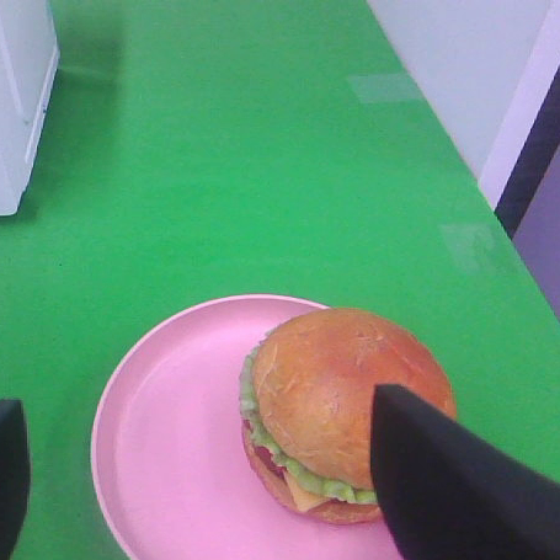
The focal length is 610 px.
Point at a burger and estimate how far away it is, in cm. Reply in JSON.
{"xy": [345, 412], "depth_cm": 30.2}
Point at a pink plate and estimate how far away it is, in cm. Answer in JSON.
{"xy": [168, 468], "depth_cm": 38.2}
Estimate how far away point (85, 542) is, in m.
0.358
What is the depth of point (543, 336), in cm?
44.9
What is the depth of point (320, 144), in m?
0.606
